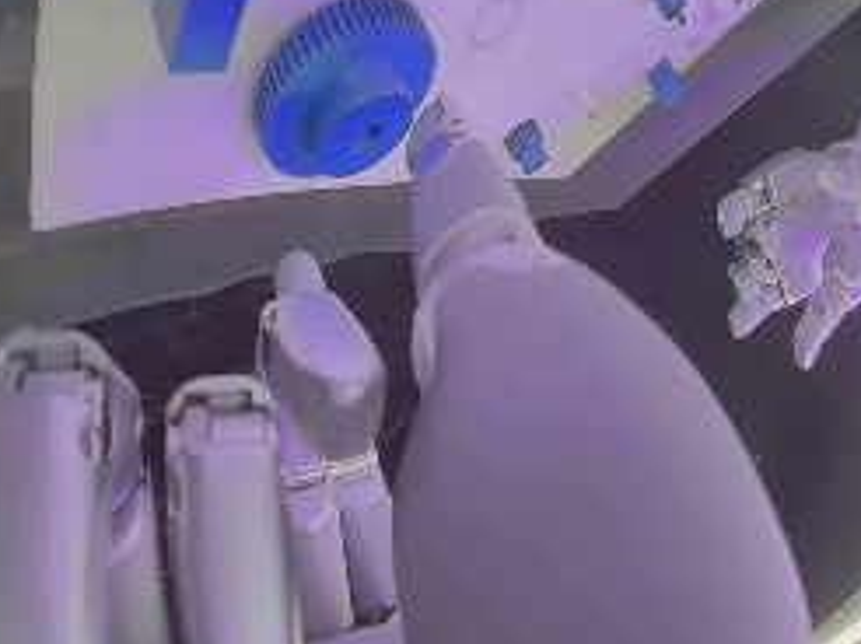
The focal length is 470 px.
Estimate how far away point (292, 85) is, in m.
0.118
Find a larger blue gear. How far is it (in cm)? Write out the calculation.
Position in the image: (344, 82)
Opposite edges: (271, 162), (419, 14)
Span in pixels = sqrt((419 - 271)^2 + (162 - 14)^2) = 209 px
True span ≈ 5.8 cm
Depth = focal length * true span / span in pixels = 470 * 5.8 / 209 = 13.0 cm
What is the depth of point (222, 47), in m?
0.076
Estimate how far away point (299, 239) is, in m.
0.232
